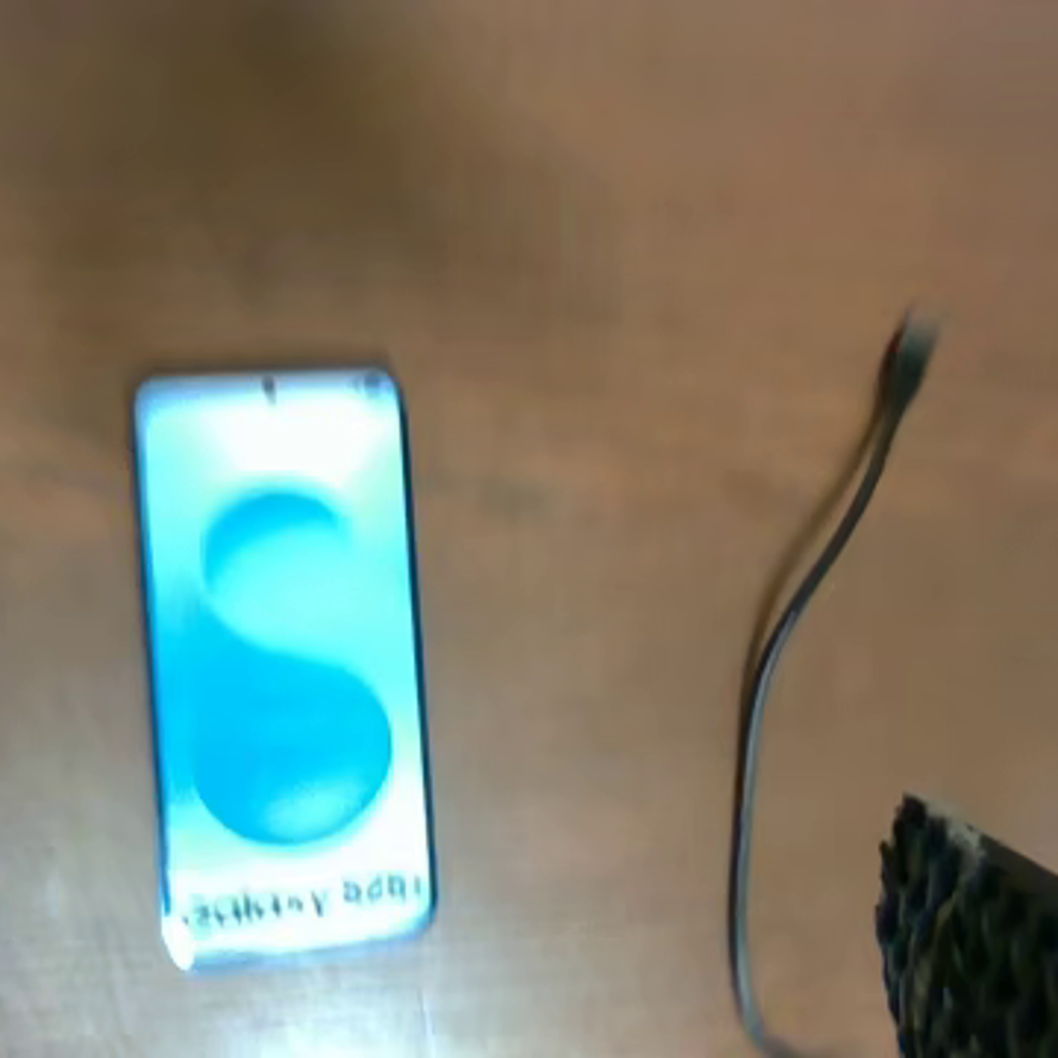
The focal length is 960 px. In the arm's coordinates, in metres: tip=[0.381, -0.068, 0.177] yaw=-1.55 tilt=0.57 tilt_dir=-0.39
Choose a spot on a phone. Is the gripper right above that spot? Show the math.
Phone: pixel (274, 445)
Going straight down, the gripper lands at: (280, 690)
Error right in the image ≈ -0.004 m
Error up in the image ≈ 0.067 m
Image right, in the arm's axes = (cos(yaw), sin(yaw)) = (cos(-1.55), sin(-1.55)) = (0.021, -1.000)
Image up, in the arm's axes = (-sin(yaw), cos(yaw)) = (1.000, 0.021)
Move = error right × image right + error up × image up = -0.004 × (0.021, -1.000) + 0.067 × (1.000, 0.021) = (0.067, 0.005) m
New position = tip + move = (0.381, -0.068) + (0.067, 0.005) = (0.448, -0.063) m
Distance to move = √(0.067² + 0.005²) = 0.067 m
Lined up (within 0.02 m)? 0.067 ≥ 0.02, so no
